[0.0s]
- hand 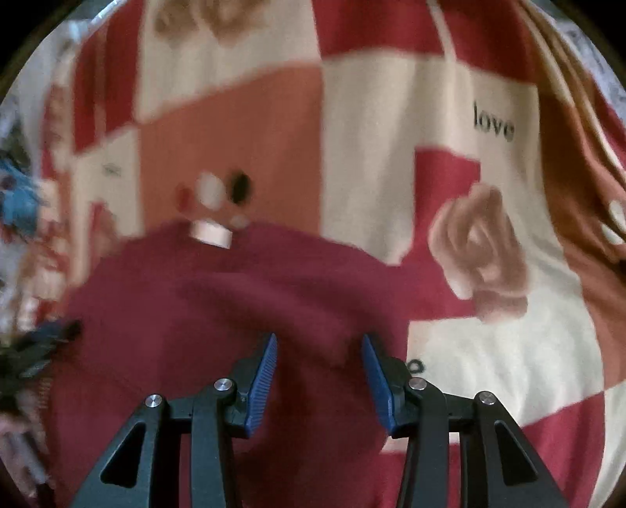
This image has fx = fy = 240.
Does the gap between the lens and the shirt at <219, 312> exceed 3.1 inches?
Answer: Yes
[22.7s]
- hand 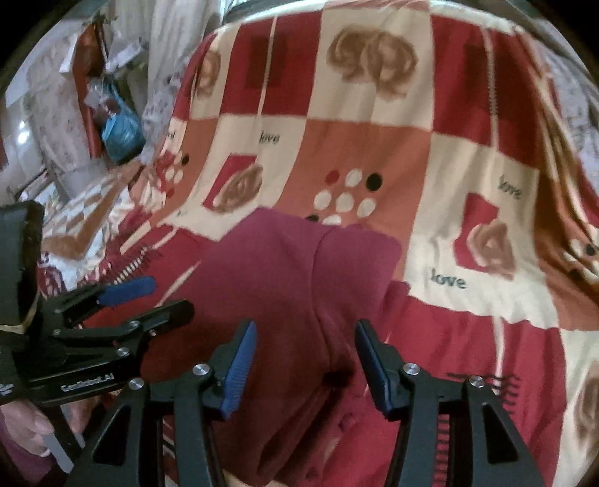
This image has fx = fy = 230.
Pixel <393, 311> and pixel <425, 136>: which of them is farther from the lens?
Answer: Pixel <425, 136>
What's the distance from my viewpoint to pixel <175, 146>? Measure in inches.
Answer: 20.8 inches
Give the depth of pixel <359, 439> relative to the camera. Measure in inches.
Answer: 5.2 inches
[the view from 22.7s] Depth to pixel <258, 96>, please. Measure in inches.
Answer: 16.7 inches
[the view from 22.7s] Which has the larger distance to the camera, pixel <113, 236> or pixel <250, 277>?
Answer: Pixel <113, 236>
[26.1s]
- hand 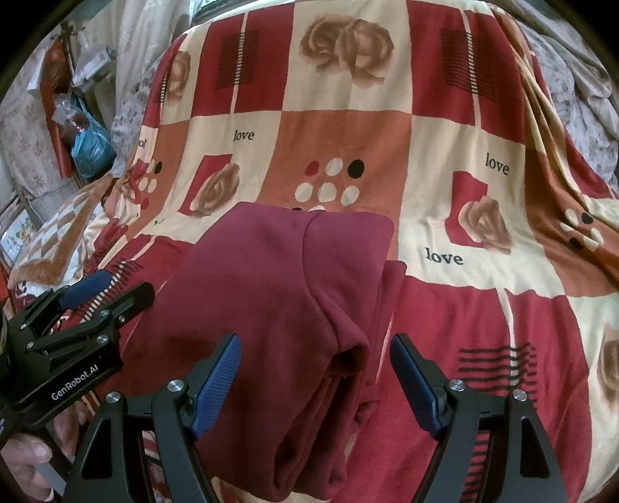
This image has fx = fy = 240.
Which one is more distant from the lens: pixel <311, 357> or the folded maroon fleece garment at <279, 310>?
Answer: The folded maroon fleece garment at <279, 310>
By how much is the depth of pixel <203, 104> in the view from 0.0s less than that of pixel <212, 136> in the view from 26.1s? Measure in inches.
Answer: 9.6 inches
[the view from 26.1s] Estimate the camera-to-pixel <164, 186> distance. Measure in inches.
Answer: 18.5 inches
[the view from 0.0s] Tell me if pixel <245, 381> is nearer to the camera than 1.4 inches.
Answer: No
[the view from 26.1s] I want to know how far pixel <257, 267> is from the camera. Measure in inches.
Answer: 6.8 inches
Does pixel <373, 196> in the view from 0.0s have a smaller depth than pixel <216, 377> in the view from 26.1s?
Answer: No
